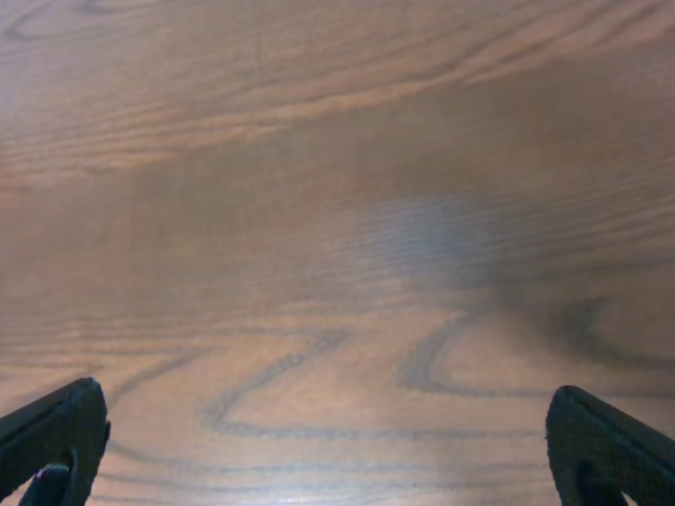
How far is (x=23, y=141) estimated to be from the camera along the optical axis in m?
0.460

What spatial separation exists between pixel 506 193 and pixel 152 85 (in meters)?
0.348

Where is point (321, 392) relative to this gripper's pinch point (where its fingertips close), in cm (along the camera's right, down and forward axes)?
(-0.7, 5.7, 20.2)

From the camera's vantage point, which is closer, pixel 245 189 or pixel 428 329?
pixel 428 329

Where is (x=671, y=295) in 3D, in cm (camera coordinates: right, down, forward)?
(19.4, 2.5, 26.9)

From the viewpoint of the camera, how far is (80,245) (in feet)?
1.284

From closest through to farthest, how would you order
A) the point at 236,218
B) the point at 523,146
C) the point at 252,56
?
the point at 523,146 → the point at 236,218 → the point at 252,56

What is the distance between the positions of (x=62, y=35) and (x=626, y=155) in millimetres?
579

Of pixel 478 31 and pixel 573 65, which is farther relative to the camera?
pixel 478 31

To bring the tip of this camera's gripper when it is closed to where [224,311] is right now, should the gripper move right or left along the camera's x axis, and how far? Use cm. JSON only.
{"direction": "left", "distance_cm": 8.0}

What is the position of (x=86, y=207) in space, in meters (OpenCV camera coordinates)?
(-0.229, -0.042, 0.406)

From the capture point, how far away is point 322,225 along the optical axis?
0.340 m

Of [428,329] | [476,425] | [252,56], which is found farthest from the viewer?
[252,56]

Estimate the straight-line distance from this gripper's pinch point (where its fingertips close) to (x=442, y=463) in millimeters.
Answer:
203

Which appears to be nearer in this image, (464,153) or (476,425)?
(476,425)

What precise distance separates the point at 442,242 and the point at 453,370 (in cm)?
8.5

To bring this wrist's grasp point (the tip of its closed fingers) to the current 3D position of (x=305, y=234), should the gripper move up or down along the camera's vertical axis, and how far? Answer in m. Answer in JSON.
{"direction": "up", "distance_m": 0.049}

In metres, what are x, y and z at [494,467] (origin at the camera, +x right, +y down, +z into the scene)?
(0.088, 0.121, 0.260)

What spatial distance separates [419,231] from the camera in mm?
321

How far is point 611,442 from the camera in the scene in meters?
0.074

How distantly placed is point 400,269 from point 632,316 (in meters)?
0.139

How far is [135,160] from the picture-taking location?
411mm

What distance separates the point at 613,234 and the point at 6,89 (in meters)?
0.615

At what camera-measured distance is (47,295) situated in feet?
1.249

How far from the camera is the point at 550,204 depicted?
305mm

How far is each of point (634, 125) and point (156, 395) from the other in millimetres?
380

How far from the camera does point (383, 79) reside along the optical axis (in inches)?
14.78
